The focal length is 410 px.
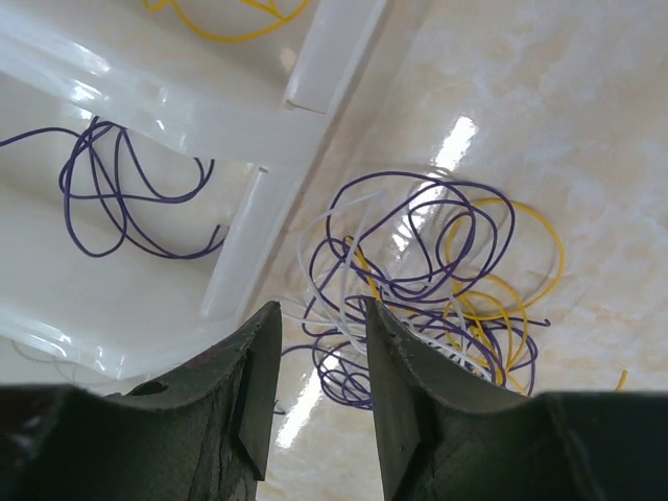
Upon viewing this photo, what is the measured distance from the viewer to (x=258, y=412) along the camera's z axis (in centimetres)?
10.0

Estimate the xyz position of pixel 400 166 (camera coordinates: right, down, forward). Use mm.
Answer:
(35, -46, 213)

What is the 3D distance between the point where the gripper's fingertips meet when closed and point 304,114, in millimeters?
79

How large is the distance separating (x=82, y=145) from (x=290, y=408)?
221 millimetres

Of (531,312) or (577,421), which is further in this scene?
(531,312)

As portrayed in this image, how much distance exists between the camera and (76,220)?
0.24 metres

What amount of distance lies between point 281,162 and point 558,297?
0.18m

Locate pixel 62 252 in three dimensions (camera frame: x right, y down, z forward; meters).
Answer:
(-0.146, -0.001, 0.217)

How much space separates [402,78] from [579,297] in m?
0.16

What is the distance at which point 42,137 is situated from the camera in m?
0.22

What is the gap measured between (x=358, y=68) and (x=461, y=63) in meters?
0.05

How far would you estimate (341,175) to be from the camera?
0.717 ft

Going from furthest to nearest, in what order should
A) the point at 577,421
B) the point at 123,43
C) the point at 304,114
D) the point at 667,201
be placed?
the point at 667,201 > the point at 304,114 > the point at 123,43 > the point at 577,421

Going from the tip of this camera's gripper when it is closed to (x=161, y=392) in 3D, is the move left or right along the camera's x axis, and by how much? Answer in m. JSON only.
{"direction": "left", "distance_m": 0.026}

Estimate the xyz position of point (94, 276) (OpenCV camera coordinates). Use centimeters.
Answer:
(-12.6, 1.2, 21.4)

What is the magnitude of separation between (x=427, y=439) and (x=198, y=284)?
207 millimetres

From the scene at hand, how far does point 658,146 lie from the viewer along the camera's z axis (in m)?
0.20

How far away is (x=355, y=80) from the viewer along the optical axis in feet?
0.64

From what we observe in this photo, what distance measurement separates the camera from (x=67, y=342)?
0.18 metres

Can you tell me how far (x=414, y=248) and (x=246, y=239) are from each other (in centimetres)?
9.7

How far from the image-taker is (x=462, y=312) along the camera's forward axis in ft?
0.83

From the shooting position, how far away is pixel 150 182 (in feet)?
0.74

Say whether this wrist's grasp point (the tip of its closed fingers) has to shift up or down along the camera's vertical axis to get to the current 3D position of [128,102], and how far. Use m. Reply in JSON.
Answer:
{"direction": "up", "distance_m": 0.069}

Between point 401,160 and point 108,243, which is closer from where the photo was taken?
point 401,160

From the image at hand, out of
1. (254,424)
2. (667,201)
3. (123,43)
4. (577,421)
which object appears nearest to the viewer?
(577,421)

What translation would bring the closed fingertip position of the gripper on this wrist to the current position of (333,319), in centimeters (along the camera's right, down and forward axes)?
(0.3, 2.2, 11.1)

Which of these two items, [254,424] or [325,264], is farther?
[325,264]
